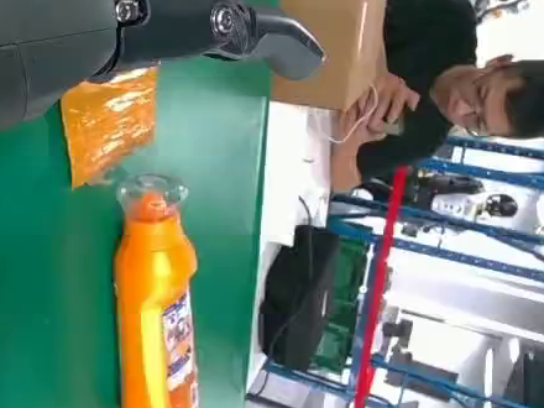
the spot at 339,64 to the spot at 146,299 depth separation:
11.7 inches
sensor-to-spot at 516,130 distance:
50.3 inches
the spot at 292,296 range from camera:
40.1 inches
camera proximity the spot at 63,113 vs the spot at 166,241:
the spot at 63,113
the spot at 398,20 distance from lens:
56.0 inches
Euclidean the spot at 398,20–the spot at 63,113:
48.2 inches
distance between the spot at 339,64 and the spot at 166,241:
16.6 inches
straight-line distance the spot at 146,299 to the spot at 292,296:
22.9 inches
